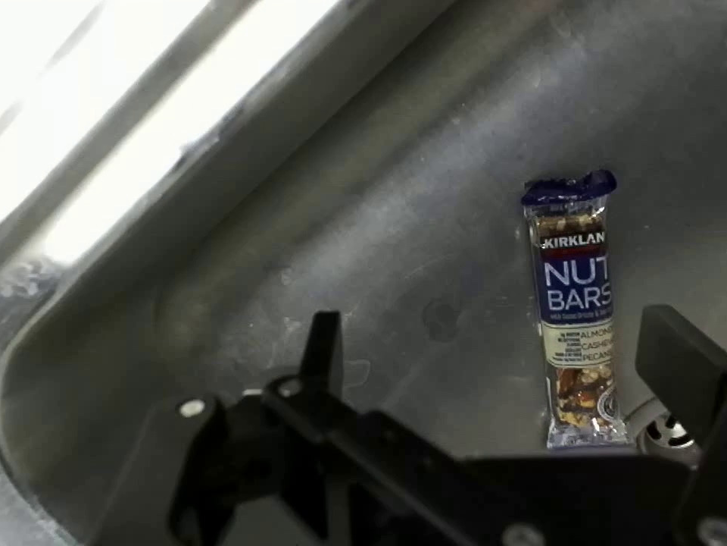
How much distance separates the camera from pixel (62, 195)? About 160 mm
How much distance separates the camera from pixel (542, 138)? About 257 mm
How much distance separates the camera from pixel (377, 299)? About 291 mm
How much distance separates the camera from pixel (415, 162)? About 267 mm
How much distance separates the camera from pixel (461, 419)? About 309 mm
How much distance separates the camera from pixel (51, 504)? About 204 mm
